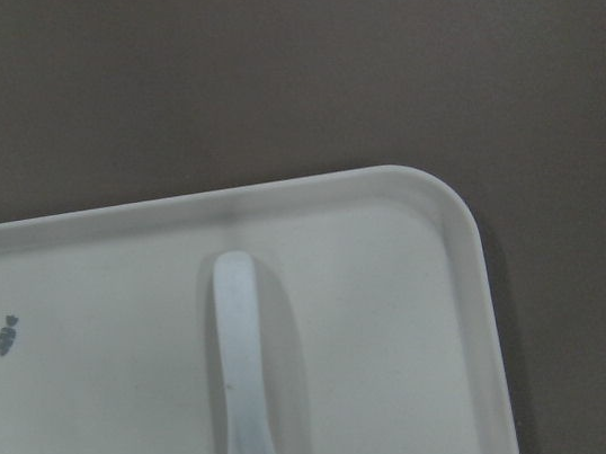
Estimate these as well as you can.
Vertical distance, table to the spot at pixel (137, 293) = 0.0cm
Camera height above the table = 21.5cm
